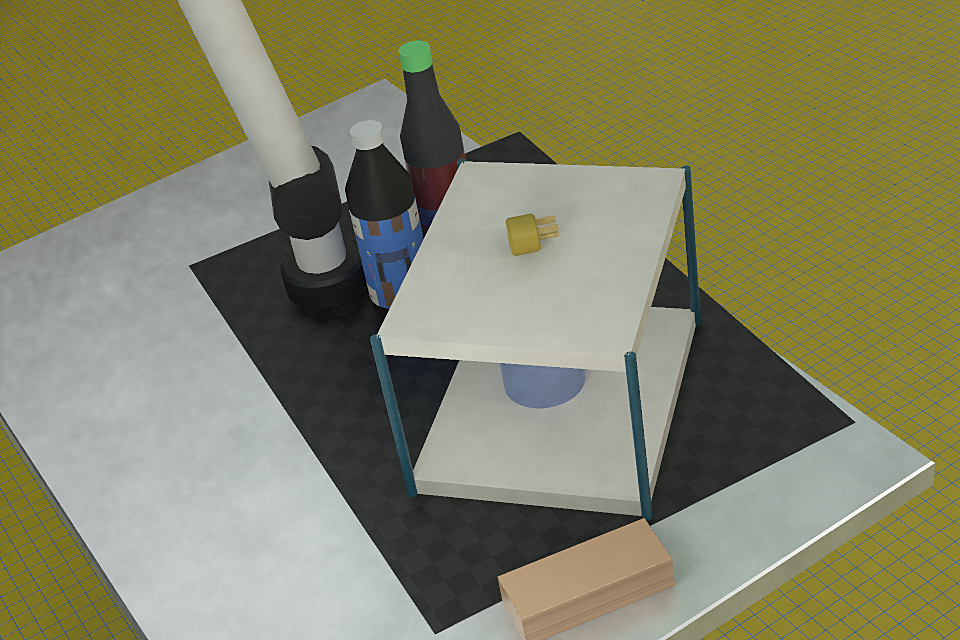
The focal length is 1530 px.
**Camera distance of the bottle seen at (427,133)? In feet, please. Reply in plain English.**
Roughly 5 feet from the viewpoint.

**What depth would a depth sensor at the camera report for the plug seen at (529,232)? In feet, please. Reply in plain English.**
Its depth is about 4 feet.

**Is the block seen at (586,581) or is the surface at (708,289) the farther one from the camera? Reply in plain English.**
The surface at (708,289), I'd say.

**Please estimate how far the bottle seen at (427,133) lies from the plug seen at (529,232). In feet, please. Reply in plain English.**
The distance is about 1 foot.

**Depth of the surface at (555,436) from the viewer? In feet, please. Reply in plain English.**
Around 4 feet.

